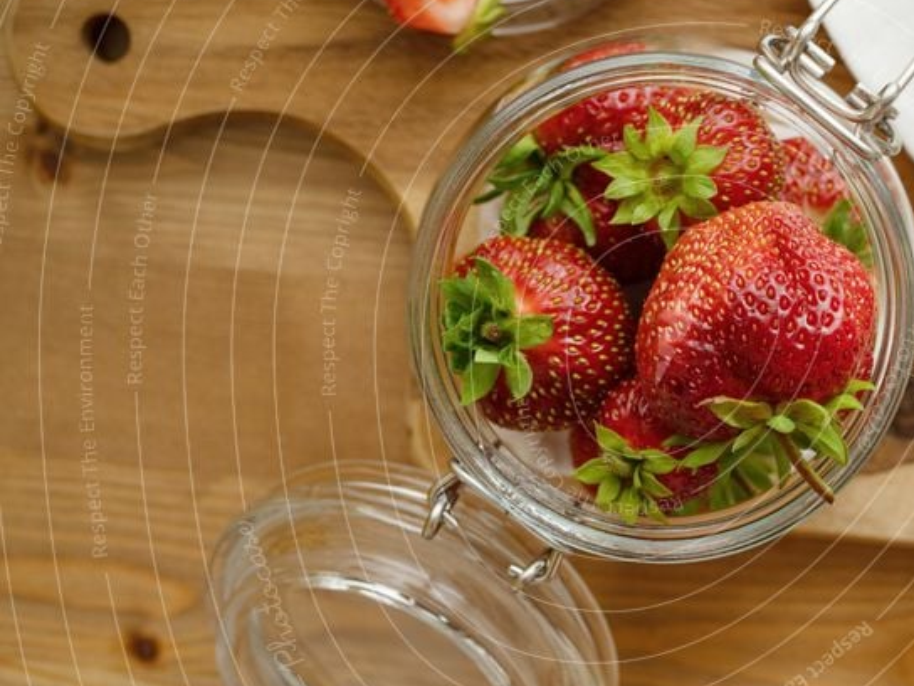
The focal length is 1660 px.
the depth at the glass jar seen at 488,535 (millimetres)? 337 millimetres.
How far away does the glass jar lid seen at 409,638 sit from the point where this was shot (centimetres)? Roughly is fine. 35 centimetres.
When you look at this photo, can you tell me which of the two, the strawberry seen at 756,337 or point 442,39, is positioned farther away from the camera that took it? Point 442,39.
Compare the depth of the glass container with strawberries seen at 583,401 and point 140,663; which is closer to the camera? The glass container with strawberries seen at 583,401.
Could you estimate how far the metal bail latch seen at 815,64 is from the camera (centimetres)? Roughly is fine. 31 centimetres.
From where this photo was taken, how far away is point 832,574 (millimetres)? 349 millimetres.
